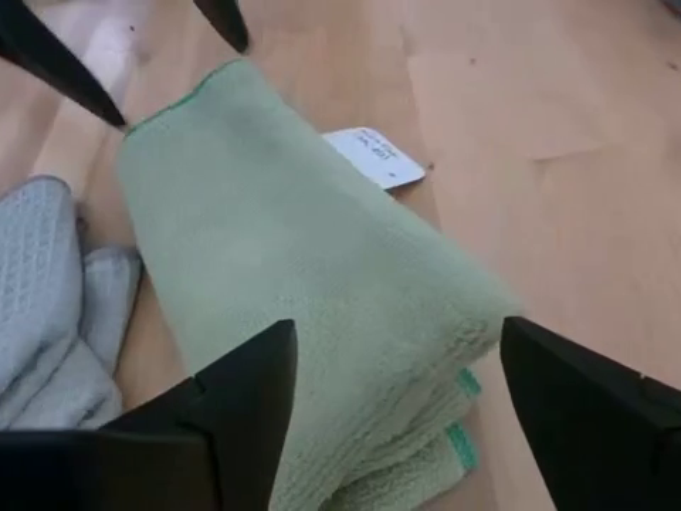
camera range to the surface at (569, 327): 7 inches
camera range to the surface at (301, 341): 6 inches
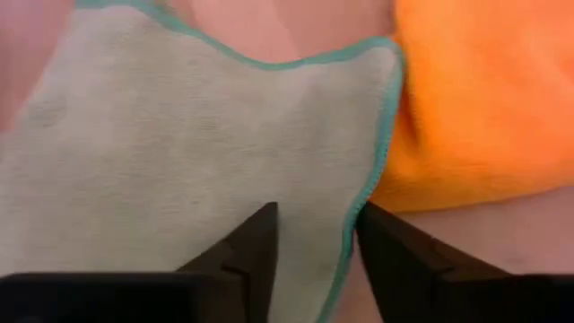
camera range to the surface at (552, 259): 5 inches
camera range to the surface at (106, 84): 5 inches
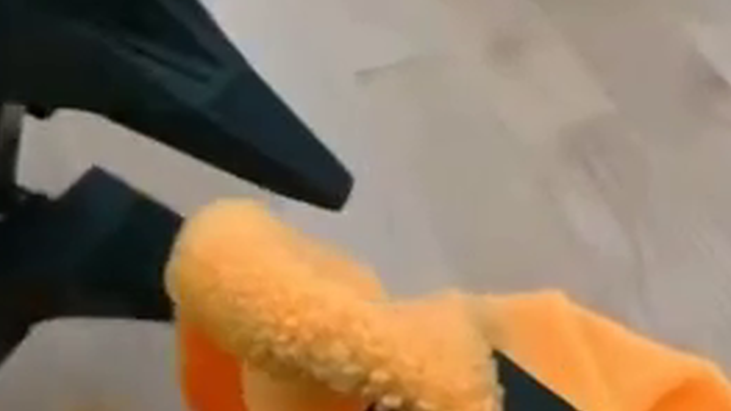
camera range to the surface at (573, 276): 12 inches
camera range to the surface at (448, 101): 14 inches
